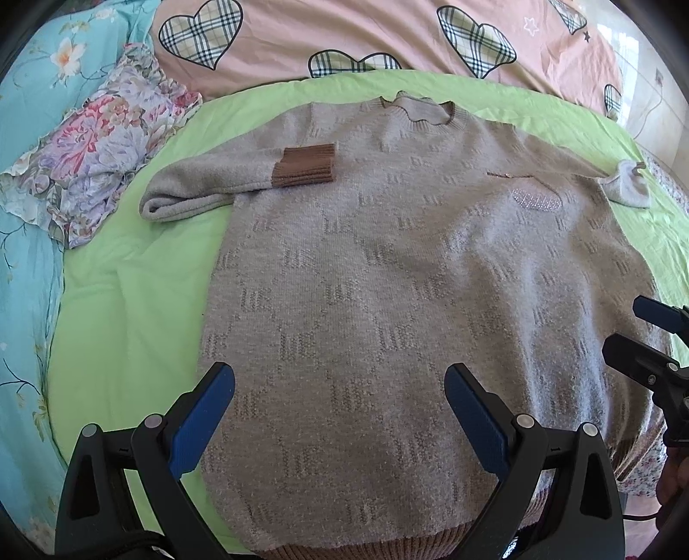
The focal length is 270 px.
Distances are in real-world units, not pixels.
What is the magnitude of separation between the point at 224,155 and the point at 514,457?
391mm

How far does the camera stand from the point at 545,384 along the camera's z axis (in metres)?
0.134

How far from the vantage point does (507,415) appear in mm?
68

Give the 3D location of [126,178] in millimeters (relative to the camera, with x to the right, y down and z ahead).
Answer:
(-391, -204, 339)

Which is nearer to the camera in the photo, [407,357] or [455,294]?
[407,357]

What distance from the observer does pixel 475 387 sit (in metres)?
0.086

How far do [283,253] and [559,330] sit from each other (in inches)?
9.12

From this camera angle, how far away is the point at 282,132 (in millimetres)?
318

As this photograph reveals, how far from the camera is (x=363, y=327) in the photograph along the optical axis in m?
0.169

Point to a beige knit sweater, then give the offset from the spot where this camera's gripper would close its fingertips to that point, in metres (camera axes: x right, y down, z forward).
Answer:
(387, 280), offset (0.035, -0.042, 0.059)

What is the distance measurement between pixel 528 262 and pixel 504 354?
101 mm

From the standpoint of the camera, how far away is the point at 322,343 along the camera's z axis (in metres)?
0.166

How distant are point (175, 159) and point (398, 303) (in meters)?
0.429

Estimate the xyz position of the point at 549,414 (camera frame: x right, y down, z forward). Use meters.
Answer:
(0.143, 0.084, 0.124)

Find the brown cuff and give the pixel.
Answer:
(305,166)

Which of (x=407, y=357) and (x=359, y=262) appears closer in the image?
(x=407, y=357)

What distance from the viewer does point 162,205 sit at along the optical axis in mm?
250

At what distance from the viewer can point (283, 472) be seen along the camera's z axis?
0.123 meters

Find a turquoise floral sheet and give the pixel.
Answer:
(26,258)

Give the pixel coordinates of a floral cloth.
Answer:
(94,142)

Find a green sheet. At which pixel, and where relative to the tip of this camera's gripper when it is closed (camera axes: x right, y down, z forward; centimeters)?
[128, 301], offset (-19.8, -2.4, 6.3)
